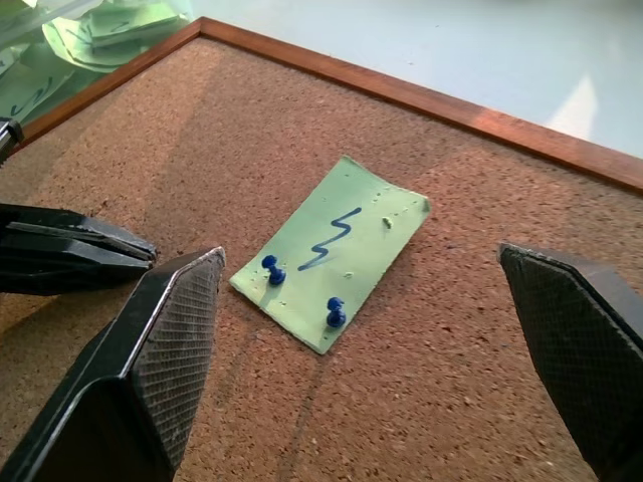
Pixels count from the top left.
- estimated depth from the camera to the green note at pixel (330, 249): 17.1 centimeters
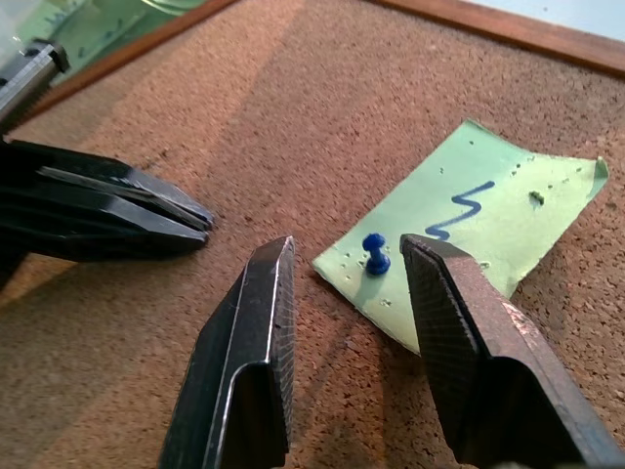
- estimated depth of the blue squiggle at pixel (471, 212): 12.2 centimeters
